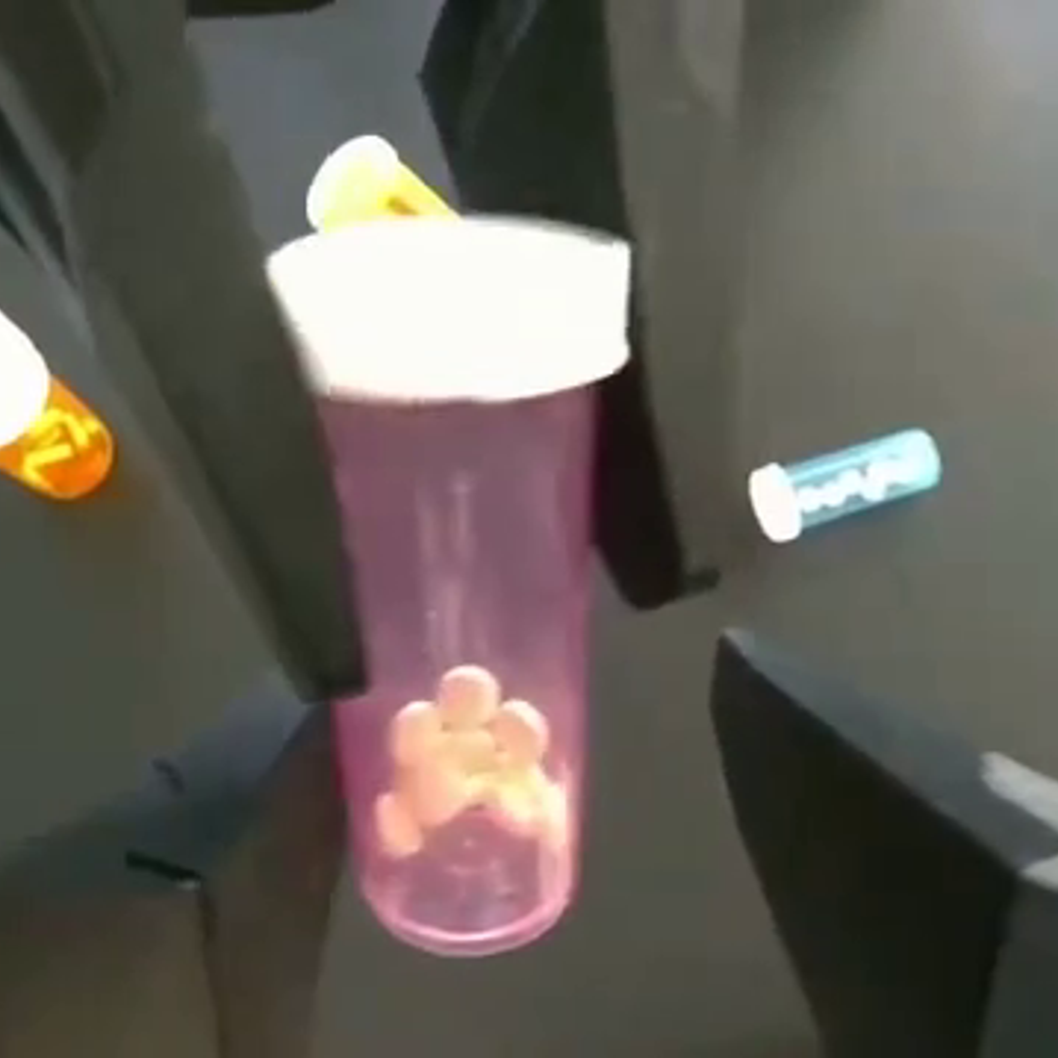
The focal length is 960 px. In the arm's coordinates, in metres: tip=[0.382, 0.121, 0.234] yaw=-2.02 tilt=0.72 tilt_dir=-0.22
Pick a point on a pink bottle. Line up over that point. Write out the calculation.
Pink bottle: at (455, 310)
Where the gripper would land: (557, 690)
Gap right in the image: about 0.000 m
Gap up in the image: about 0.014 m
Image right, in the arm's axes = (cos(yaw), sin(yaw)) = (cos(-2.02), sin(-2.02)) = (-0.434, -0.901)
Image up, in the arm's axes = (-sin(yaw), cos(yaw)) = (0.901, -0.434)
Move = gap right * image right + gap up * image up = 0.000 * (-0.434, -0.901) + 0.014 * (0.901, -0.434) = (0.013, -0.006) m
Target = tip + move = (0.382, 0.121) + (0.013, -0.006) = (0.395, 0.115) m
Length of the move = sqrt(0.013^2 + (-0.006)^2) = 0.014 m
Already lined up (within 0.02 m)? 0.014 < 0.02, so yes
